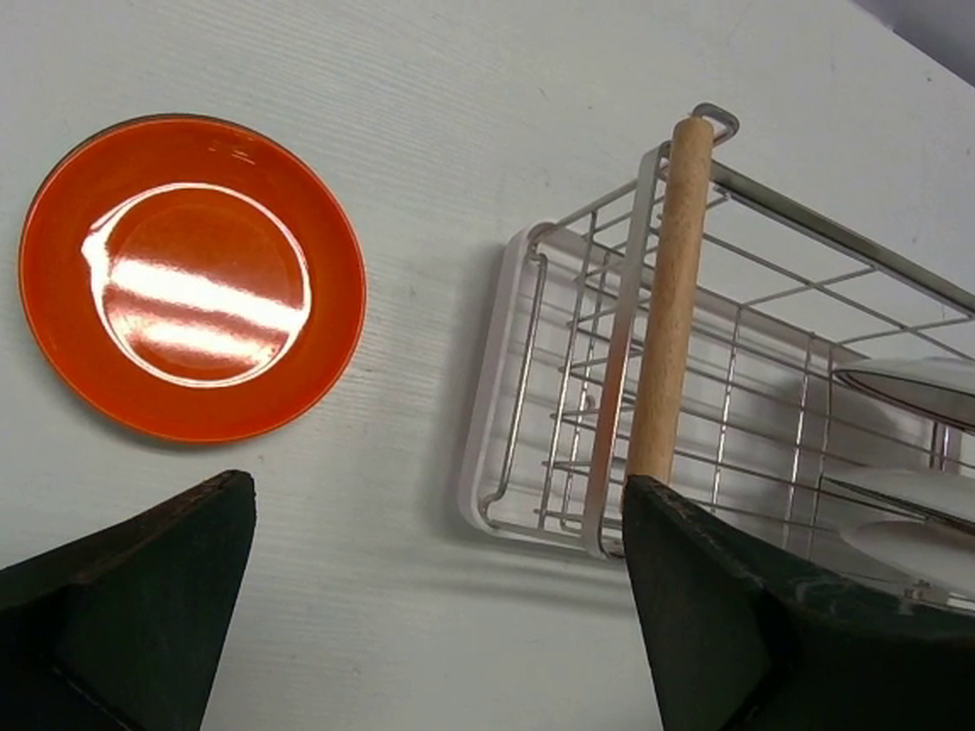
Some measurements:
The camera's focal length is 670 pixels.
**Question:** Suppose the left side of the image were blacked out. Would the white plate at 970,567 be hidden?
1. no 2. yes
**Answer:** 1

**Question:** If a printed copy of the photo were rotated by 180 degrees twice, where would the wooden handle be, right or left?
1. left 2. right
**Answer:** 2

